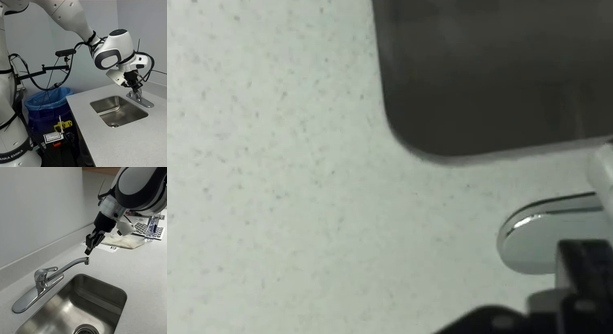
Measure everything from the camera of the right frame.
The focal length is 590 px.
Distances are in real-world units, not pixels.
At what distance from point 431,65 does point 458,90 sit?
0.086 ft

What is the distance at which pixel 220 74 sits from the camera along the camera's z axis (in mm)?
286

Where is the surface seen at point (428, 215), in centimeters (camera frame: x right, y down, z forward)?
(2.3, 2.9, 35.1)

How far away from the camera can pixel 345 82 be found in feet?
0.970

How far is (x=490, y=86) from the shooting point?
1.405 feet

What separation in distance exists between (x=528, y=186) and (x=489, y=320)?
0.240 m

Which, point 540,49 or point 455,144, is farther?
point 540,49

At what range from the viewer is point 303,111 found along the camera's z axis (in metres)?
0.303

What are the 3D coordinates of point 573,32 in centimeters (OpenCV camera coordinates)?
(13.6, -10.0, 43.3)

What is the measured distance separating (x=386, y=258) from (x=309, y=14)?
0.519ft

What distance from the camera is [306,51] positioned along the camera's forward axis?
28.4 centimetres

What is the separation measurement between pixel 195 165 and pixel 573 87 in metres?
0.257

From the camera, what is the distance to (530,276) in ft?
1.296

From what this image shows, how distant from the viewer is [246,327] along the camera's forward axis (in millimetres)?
386

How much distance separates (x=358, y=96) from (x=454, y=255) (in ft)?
0.428

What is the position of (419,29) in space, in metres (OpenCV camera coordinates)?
(0.022, -0.097, 0.425)

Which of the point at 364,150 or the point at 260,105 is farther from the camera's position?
the point at 364,150

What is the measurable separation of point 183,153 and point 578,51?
0.283m

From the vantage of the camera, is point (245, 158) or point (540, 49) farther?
point (540, 49)

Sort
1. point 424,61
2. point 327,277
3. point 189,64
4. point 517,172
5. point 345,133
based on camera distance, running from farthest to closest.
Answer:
point 424,61
point 327,277
point 517,172
point 345,133
point 189,64

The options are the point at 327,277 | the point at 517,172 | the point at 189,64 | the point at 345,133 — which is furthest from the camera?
the point at 327,277

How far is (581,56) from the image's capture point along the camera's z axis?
1.424 ft

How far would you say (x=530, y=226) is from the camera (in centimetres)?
35.4
